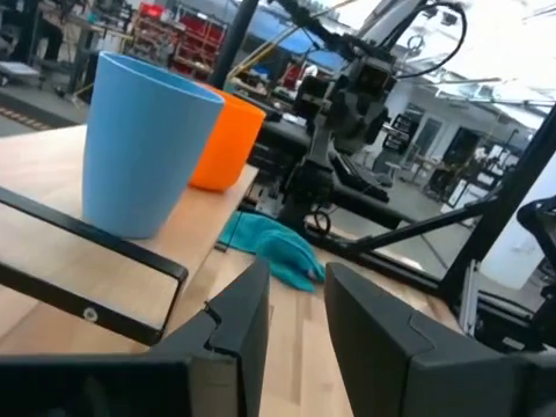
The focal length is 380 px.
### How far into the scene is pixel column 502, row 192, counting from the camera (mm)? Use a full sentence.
Along the camera's viewing axis, pixel column 502, row 192 is 723 mm out.

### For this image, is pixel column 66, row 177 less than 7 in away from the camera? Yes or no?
no

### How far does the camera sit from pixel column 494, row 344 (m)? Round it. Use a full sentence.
The estimated depth of pixel column 494, row 344 from the camera is 0.83 m.

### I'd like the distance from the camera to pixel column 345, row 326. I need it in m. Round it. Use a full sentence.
The distance from the camera to pixel column 345, row 326 is 0.09 m.

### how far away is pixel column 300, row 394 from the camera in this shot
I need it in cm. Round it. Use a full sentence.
The estimated depth of pixel column 300, row 394 from the camera is 38 cm.

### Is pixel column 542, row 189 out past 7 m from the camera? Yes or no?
no

